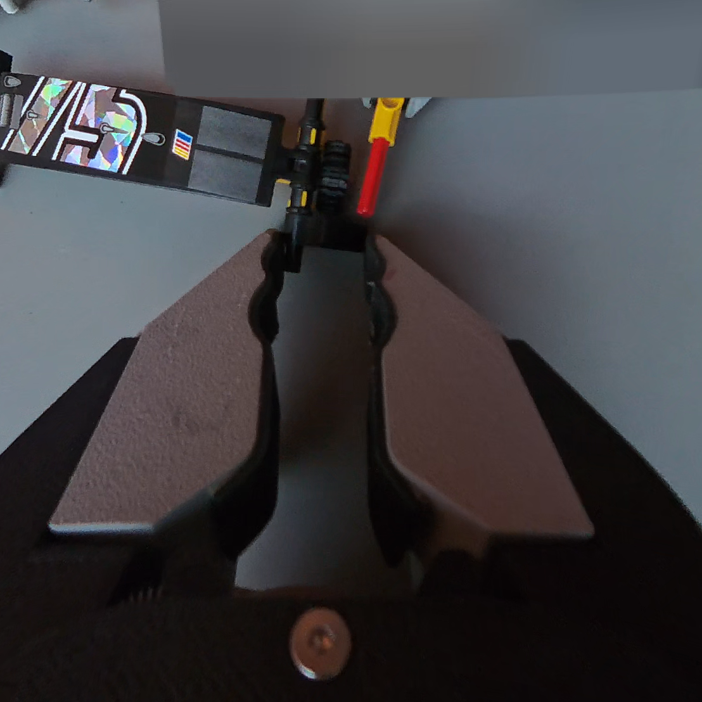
Q1. Next, the distance between the stickered black panel assembly at pixel (127, 134) and pixel (640, 493). Answer in cm. Roughly is fine. Format: JSON
A1. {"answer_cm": 13}

Q2. Next, the distance between pixel (10, 472) and pixel (524, 422). Answer in cm. Roughly is fine. Format: JSON
A2. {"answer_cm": 7}

Q3. Next, the distance between pixel (396, 567) and pixel (328, 256). Answer in cm. Roughly is fine. Format: JSON
A3. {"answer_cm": 9}

Q4. Next, the distance between pixel (27, 149) and pixel (618, 300). Answer in cm. Roughly is fine. Format: JSON
A4. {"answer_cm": 18}

Q5. Find the distance between pixel (10, 472) and the camera. Answer in cm. Roughly is fine. Format: JSON
A5. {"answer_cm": 7}

Q6. Distance of the stickered black panel assembly at pixel (127, 134) from the lens in cm? Roughly is fine. Format: JSON
A6. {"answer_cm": 12}

Q7. Which is the closer of the two, pixel (640, 493) or pixel (396, 567)? Format: JSON
A7. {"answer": "pixel (640, 493)"}

